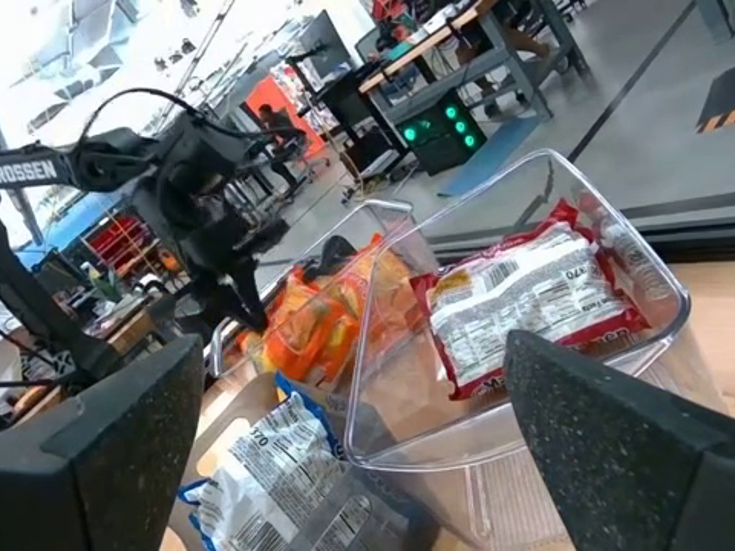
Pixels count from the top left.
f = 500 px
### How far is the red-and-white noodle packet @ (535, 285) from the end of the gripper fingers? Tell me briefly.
9.8 in in a straight line.

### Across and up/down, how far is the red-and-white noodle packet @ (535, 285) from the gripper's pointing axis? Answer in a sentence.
Shift 5.3 in right and 2.5 in down.

